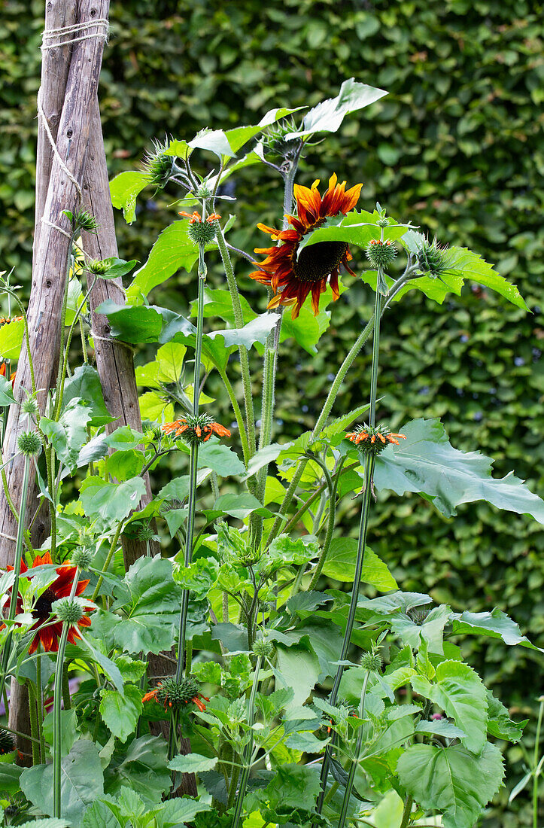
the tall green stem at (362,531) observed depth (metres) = 1.11
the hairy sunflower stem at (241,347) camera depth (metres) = 1.38
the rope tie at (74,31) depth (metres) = 1.45
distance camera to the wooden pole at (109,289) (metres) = 1.48
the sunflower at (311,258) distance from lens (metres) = 1.35
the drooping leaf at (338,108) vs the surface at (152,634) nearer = surface at (152,634)
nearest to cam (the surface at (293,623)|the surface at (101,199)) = surface at (293,623)
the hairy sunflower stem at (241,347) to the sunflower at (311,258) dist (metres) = 0.14
